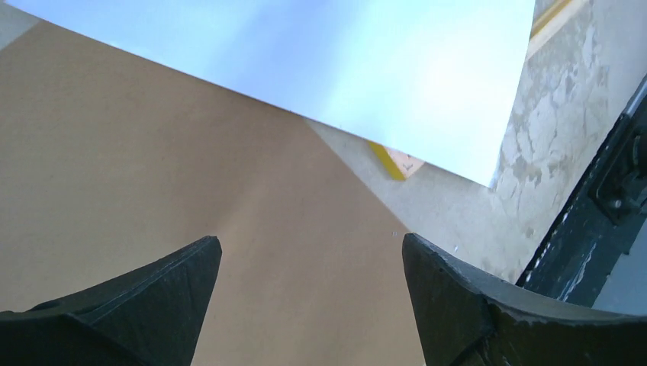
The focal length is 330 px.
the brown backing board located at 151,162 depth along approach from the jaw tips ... 8.3 centimeters
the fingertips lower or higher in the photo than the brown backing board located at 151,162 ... lower
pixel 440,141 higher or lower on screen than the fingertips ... higher
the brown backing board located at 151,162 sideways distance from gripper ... left by 11.5 centimeters
